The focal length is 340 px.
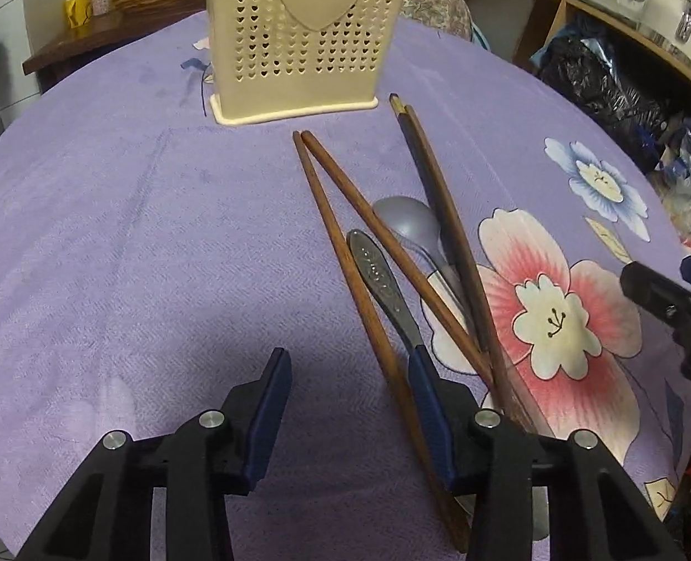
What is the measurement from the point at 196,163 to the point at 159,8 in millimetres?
717

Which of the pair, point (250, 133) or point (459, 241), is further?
point (250, 133)

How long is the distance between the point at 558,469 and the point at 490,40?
4.620ft

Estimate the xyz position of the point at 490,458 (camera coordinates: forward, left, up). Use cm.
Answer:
(6.3, -3.1, -3.9)

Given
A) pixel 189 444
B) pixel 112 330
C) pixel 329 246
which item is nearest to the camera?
pixel 189 444

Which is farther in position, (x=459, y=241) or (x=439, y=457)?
(x=459, y=241)

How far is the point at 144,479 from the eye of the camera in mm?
62

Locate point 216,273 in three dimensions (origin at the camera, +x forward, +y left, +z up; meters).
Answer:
(0.148, 0.059, 0.003)

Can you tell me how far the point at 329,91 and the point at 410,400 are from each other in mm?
219

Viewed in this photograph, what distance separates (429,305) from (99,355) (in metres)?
0.15

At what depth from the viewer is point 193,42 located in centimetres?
32.4

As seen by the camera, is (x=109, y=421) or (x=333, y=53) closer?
(x=109, y=421)

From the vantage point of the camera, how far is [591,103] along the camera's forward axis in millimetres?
524

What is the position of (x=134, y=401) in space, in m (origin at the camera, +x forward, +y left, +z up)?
(0.109, 0.083, -0.048)

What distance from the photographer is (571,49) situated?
51.2 centimetres

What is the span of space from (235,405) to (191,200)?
128 mm

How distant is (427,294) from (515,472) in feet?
0.34

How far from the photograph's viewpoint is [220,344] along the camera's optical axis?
0.426 ft

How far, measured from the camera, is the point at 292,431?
115mm

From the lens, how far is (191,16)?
0.37 metres

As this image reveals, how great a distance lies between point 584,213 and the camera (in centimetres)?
22.4

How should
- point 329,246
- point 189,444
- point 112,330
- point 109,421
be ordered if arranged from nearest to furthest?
point 189,444, point 109,421, point 112,330, point 329,246

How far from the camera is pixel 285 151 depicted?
20.5cm
